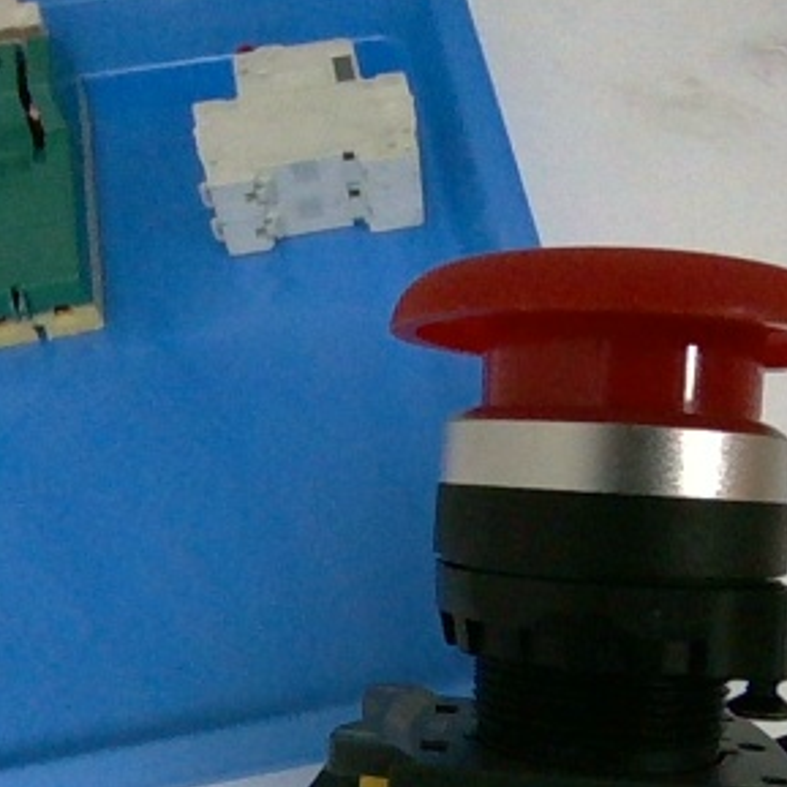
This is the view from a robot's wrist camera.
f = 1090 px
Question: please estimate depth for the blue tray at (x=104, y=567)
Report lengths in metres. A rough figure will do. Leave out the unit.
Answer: 0.33

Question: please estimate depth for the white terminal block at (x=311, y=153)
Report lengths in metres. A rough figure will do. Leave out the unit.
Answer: 0.36

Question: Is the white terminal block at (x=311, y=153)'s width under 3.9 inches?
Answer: Yep.

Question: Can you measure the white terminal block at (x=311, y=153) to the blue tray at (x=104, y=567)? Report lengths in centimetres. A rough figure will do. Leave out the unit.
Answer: 15

